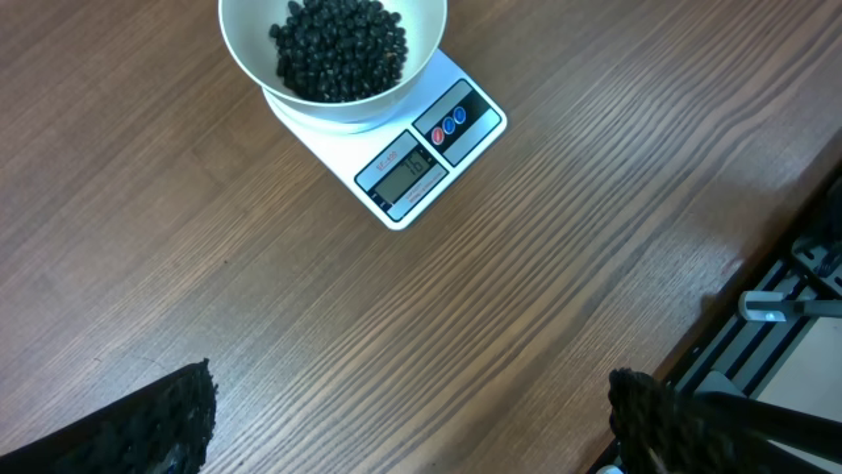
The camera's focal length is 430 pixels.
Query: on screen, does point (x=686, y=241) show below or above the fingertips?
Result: above
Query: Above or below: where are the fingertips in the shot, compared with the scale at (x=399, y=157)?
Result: below
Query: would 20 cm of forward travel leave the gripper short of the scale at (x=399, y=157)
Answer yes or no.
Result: yes
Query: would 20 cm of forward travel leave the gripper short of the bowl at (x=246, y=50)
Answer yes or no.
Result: yes
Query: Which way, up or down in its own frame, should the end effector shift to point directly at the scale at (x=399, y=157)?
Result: down
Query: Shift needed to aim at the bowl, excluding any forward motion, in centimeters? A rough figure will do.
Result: 13 left, 6 up
